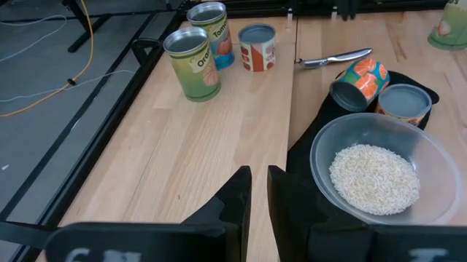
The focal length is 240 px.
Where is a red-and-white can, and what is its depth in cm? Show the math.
Position in the image: (257, 47)
Edges: (256, 24), (256, 71)
Apparent size = 71 - 24 = 47 px
Real size ≈ 8.2 cm
Depth = focal length * real size / apparent size = 240 * 8.2 / 47 = 41.9 cm
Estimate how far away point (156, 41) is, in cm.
59.1
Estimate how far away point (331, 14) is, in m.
0.586
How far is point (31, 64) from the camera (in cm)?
259.6
